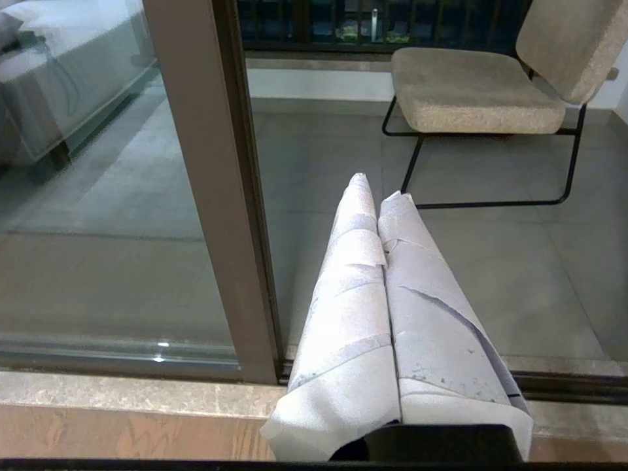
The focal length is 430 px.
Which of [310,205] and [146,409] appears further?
[310,205]

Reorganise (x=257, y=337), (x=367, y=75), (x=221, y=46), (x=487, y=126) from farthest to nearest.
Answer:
(x=367, y=75) → (x=487, y=126) → (x=257, y=337) → (x=221, y=46)

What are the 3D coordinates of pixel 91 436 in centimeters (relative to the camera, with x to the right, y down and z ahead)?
(-50.3, 45.6, 98.5)

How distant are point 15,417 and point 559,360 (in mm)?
1382

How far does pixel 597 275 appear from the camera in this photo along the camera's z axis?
1325 millimetres

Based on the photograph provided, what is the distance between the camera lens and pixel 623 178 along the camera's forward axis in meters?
1.668

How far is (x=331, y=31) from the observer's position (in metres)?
2.125

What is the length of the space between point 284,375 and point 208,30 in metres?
0.826

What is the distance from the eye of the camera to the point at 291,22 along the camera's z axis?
6.934 ft

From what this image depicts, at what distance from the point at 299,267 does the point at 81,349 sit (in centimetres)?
66.1

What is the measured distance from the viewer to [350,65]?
2096mm

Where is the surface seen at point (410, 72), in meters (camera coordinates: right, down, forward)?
(0.366, -0.614, 1.602)

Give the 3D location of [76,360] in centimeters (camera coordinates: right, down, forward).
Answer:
(-59.2, 31.4, 108.9)

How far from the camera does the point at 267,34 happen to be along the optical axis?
2164 mm

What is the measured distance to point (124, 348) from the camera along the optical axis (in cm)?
108.0

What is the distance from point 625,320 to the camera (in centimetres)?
119.8

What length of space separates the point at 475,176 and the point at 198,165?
1.372 meters

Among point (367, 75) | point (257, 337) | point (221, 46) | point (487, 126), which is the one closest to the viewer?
point (221, 46)

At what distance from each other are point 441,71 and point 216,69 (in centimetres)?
127.8

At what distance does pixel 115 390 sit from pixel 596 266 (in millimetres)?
1479

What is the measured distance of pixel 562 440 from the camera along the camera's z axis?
93.6 cm

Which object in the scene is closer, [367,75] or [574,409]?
[574,409]

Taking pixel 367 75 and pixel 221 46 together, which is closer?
pixel 221 46
